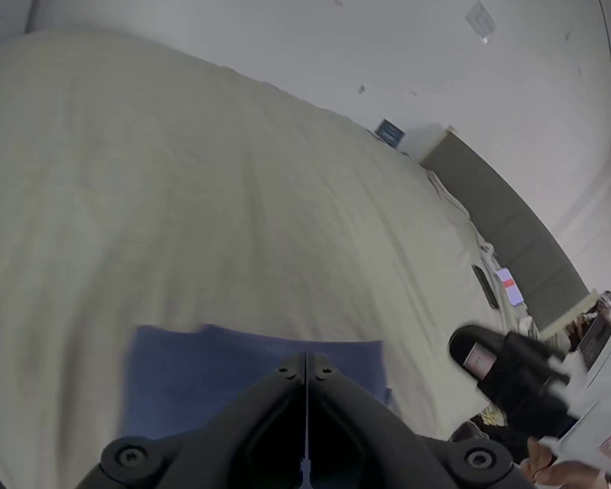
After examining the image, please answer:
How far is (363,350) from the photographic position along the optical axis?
262 mm

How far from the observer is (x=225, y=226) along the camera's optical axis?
0.874ft

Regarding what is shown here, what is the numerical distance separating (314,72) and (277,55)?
183 millimetres

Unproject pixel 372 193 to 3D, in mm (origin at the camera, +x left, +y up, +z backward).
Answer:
(-160, 121, -580)

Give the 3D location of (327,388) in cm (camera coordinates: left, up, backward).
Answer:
(-0.8, -5.0, -7.8)

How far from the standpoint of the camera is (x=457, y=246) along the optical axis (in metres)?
0.722

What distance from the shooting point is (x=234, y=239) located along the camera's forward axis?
0.262 m

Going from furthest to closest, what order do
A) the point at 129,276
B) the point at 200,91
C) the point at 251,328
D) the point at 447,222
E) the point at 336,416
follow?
the point at 447,222 → the point at 200,91 → the point at 251,328 → the point at 129,276 → the point at 336,416

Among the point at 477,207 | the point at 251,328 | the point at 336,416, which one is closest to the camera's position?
the point at 336,416

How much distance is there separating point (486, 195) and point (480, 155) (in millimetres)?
839

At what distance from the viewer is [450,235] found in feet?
2.453

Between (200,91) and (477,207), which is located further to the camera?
(477,207)

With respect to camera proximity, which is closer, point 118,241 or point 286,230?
point 118,241

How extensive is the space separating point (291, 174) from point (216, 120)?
0.177m

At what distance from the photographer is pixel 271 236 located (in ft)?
0.973

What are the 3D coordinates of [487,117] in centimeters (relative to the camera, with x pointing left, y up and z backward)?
(-123.0, 86.2, -127.3)

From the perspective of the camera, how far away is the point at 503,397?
0.120 meters

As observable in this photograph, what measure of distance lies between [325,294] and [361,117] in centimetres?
117.4

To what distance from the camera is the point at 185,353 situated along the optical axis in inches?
6.47

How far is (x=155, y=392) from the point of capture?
13.4 centimetres

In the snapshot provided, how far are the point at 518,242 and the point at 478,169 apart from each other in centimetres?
43.5

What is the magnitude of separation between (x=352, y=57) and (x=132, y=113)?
3.352 feet

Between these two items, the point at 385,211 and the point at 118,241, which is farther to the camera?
the point at 385,211
